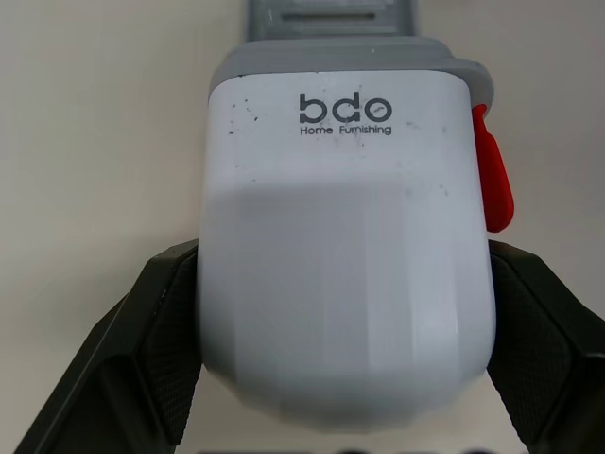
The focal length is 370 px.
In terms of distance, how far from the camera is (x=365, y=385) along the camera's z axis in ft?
0.203

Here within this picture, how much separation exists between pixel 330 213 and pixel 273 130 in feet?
0.072

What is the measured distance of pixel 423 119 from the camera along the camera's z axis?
0.254ft

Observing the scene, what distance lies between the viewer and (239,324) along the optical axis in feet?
0.218

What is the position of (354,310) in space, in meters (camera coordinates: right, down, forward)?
(0.009, 0.015, 0.065)

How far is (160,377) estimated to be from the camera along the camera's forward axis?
0.064 metres

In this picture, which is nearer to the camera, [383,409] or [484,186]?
[383,409]

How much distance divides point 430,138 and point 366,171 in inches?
0.63

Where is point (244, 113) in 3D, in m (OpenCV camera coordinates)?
(-0.013, -0.024, 0.079)

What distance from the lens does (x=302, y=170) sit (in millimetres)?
74

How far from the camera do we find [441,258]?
69 mm

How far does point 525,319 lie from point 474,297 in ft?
0.034

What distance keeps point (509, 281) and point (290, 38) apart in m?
0.079

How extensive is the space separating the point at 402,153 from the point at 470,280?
28 mm

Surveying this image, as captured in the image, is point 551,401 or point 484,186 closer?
point 551,401

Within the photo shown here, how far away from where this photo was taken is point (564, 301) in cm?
6.4

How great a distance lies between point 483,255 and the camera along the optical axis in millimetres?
73

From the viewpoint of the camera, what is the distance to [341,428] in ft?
0.214

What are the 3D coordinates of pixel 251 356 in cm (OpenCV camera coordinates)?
(-0.9, 2.3, 6.5)

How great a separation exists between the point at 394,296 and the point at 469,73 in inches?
2.13
